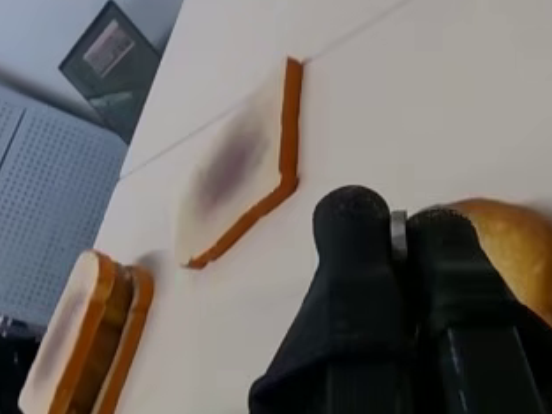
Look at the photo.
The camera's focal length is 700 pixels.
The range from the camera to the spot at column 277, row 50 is 49.9 centimeters.
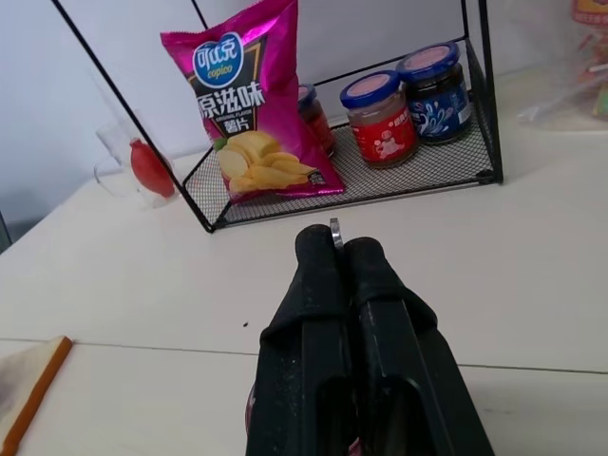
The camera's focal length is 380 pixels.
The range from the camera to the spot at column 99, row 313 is 38.5 centimeters.
